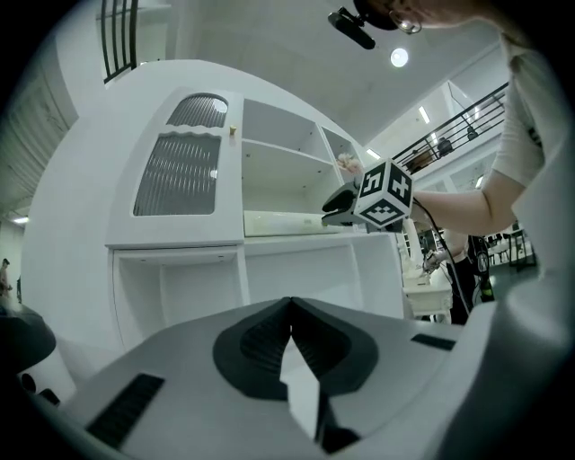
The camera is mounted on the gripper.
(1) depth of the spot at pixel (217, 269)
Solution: ~44 cm
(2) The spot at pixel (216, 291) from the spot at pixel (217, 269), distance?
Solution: ~8 cm
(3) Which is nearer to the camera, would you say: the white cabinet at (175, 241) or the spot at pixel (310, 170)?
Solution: The white cabinet at (175, 241)
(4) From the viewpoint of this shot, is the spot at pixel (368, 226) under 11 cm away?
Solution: Nope
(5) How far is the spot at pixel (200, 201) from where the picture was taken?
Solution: ~25 cm
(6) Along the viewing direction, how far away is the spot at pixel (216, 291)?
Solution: ~41 cm
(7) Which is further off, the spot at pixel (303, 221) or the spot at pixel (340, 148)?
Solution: The spot at pixel (340, 148)
